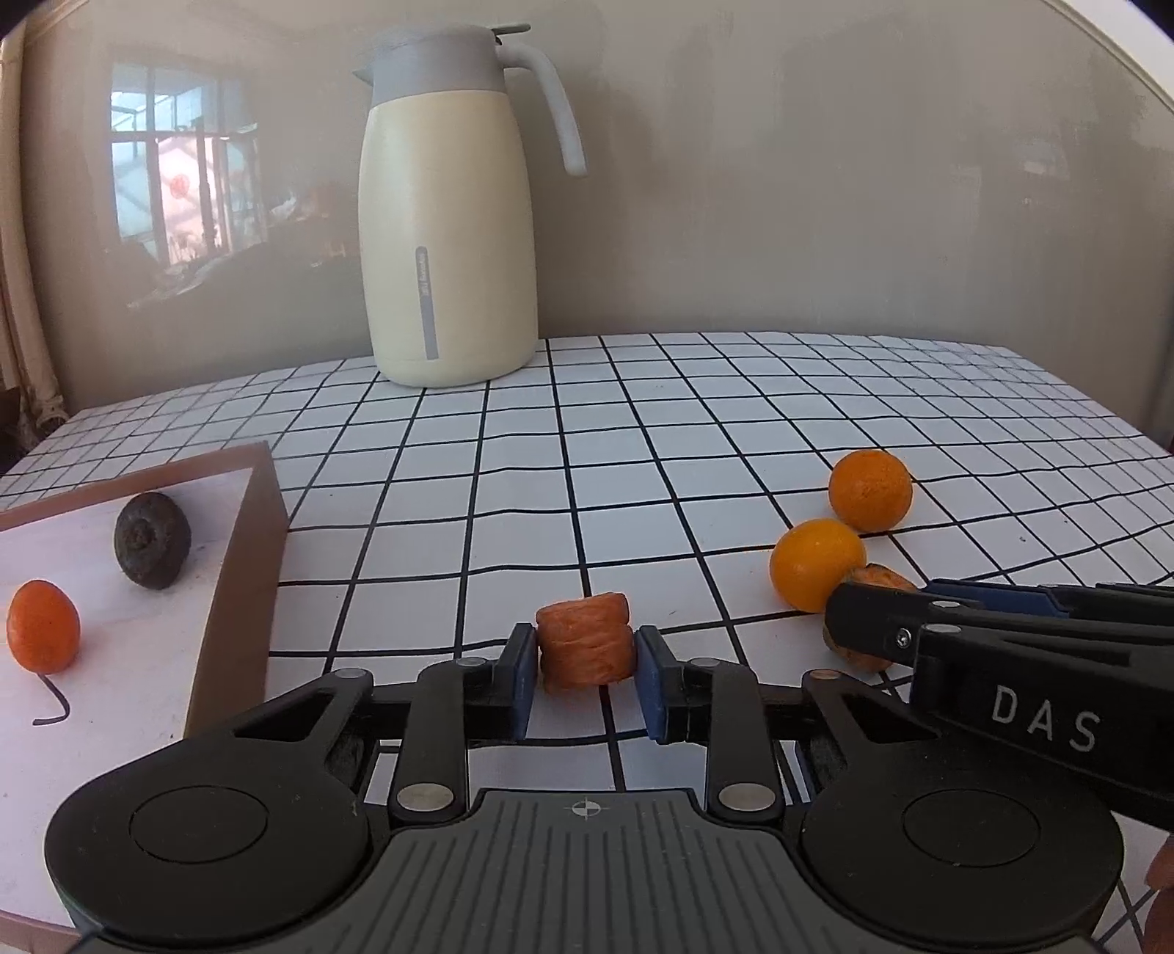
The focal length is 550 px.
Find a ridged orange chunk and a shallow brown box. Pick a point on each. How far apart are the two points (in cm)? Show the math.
Ridged orange chunk: pixel (582, 643), depth ~ 13.7 cm
Shallow brown box: pixel (243, 557), depth ~ 16.4 cm
Offset across the image ~ 12.0 cm
Depth offset = 16.4 - 13.7 = 2.7 cm
Total distance = sqrt(offset across the image**2 + depth offset**2) = sqrt(12.0**2 + 2.7**2) = 12.3 cm
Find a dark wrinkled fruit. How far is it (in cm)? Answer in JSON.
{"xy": [152, 539], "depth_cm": 18.7}
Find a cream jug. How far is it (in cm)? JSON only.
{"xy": [447, 243], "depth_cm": 32.7}
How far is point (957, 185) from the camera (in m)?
0.434
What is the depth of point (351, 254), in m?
0.441
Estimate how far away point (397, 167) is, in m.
0.300
